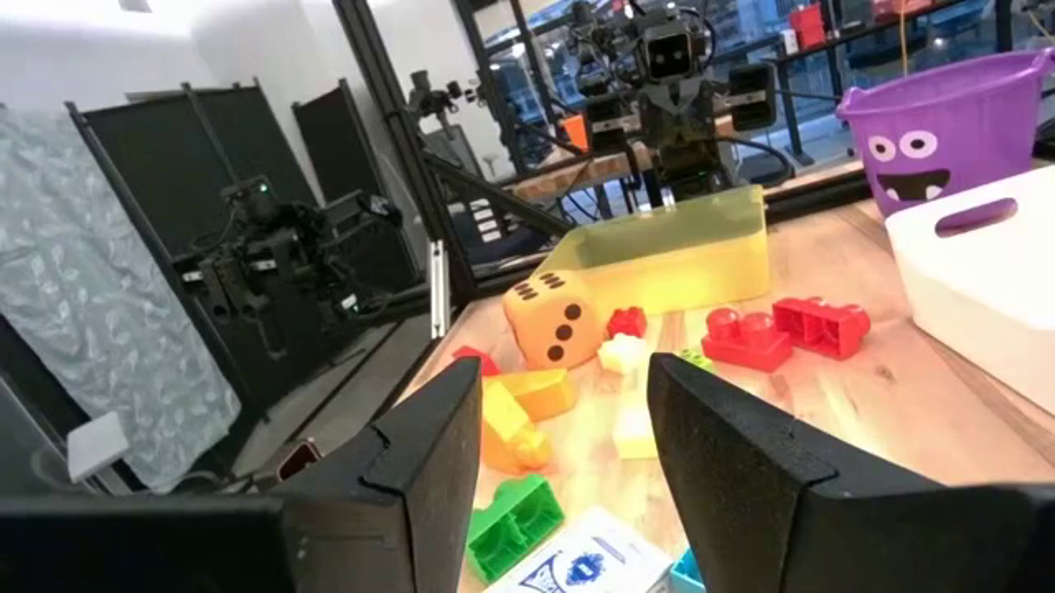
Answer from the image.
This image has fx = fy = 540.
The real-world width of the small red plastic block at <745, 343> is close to 4.2 cm.
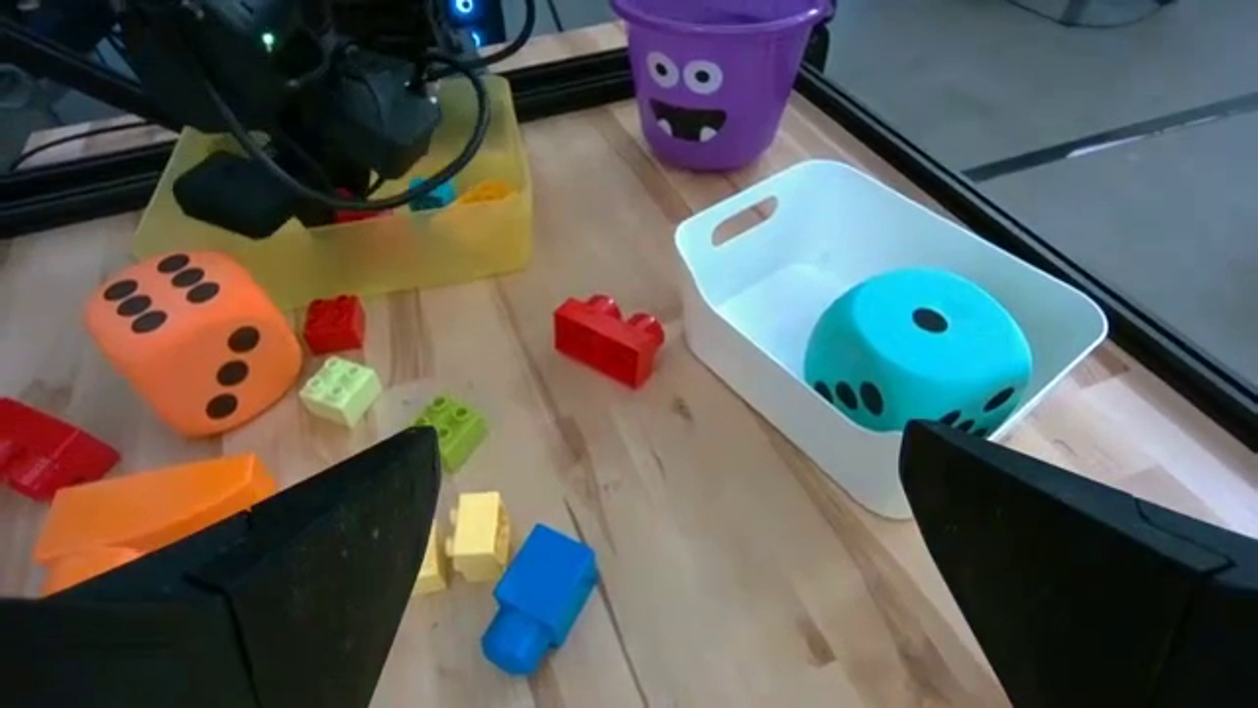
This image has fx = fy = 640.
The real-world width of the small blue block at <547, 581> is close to 3.8 cm.
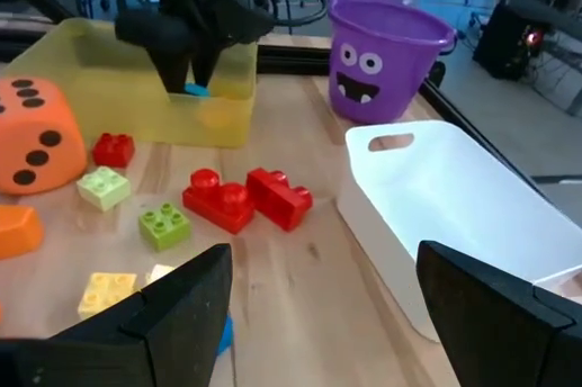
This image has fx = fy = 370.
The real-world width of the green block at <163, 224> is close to 3.6 cm.
